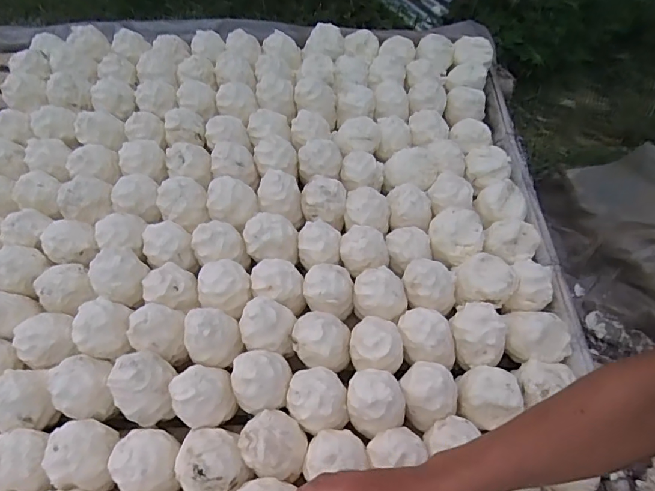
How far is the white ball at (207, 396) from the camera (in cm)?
62.9
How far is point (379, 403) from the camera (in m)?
0.601
